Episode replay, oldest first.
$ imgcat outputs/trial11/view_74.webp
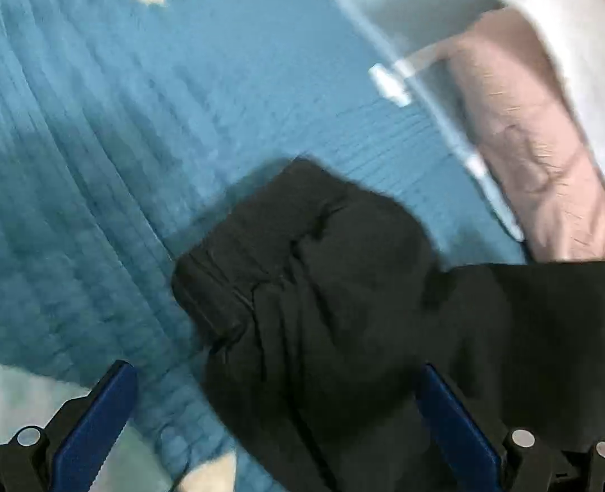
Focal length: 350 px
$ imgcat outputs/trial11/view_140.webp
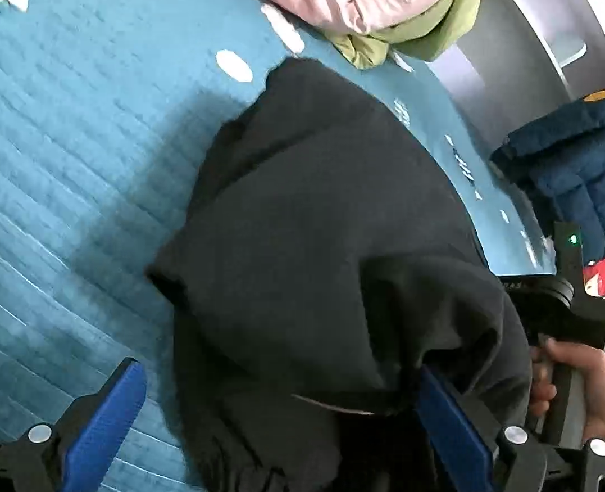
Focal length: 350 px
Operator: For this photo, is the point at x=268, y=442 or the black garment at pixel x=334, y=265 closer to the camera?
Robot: The black garment at pixel x=334, y=265
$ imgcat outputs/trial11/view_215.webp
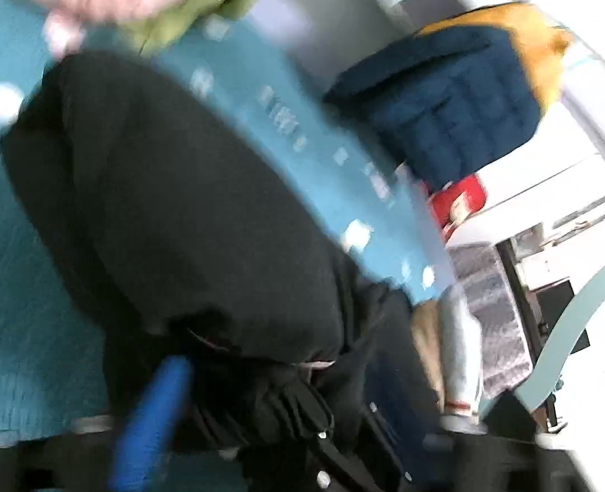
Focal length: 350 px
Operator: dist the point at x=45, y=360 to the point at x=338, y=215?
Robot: Around 0.654 metres
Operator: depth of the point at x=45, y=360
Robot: Around 0.197 metres
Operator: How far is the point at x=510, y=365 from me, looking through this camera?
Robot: Around 1.055 metres
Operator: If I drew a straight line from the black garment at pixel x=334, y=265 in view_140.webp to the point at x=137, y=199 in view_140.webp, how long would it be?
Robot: Around 0.131 metres
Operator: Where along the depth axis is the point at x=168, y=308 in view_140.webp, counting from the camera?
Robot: Around 0.177 metres
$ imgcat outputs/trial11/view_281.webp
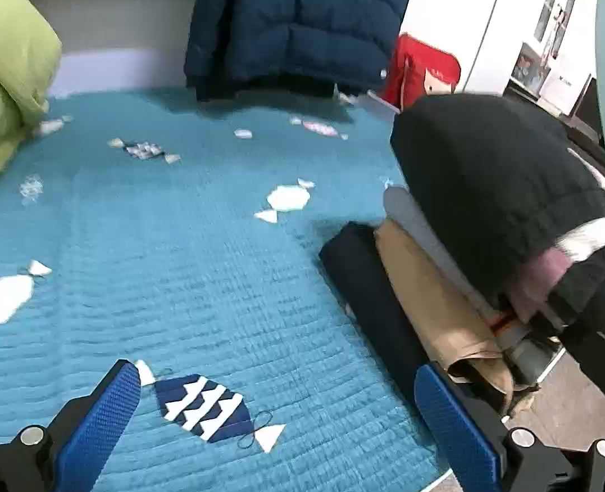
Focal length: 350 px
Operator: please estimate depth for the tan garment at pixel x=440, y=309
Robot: Around 0.369 metres
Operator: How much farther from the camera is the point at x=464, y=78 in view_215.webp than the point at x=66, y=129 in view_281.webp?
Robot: 0.190 metres
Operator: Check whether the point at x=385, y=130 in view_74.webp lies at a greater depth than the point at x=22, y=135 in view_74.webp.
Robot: Yes
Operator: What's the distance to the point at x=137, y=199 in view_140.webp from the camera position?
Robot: Around 0.188 metres
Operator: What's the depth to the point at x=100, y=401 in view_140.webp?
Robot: Around 0.075 metres
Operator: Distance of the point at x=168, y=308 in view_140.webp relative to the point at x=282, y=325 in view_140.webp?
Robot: Around 0.089 metres
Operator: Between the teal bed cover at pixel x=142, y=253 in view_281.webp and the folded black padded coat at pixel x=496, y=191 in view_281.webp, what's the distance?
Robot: Around 0.437 metres
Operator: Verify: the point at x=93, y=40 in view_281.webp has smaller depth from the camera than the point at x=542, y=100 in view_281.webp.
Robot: Yes
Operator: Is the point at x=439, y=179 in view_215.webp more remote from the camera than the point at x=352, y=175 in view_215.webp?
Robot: Yes
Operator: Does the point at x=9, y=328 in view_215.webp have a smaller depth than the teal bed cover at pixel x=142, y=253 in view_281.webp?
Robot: Yes
